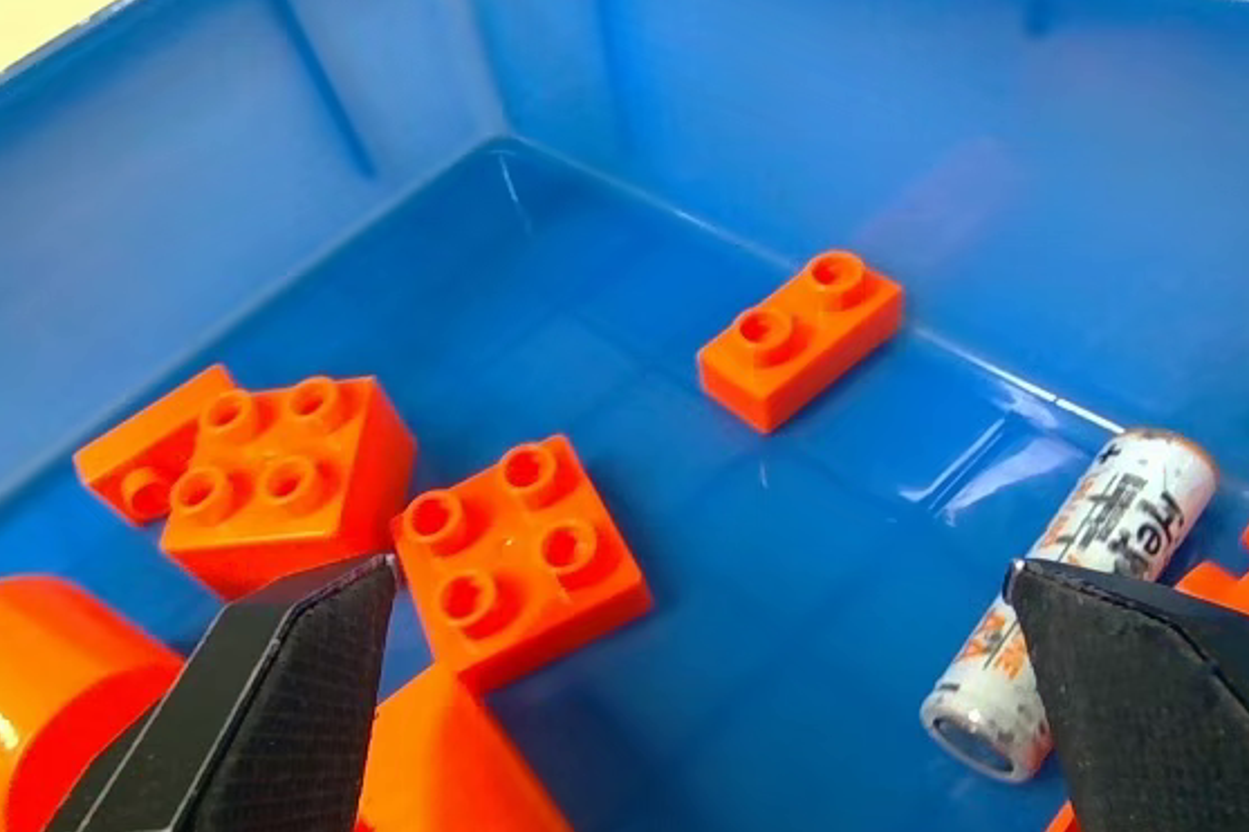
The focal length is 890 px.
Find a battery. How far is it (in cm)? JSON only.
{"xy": [1149, 483], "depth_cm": 11.5}
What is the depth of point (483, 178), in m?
0.20
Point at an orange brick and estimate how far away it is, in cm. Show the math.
Position in the image: (521, 570)
Endpoints: (420, 612), (608, 516)
Size in pixels = √((608 - 420)² + (612 - 516)²) = 211 px
Actual size ≈ 3.0 cm
Distance = focal length × actual size / size in pixels = 890 × 3.0 / 211 = 12.7 cm
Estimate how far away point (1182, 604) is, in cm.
7.7
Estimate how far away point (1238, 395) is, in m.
0.12
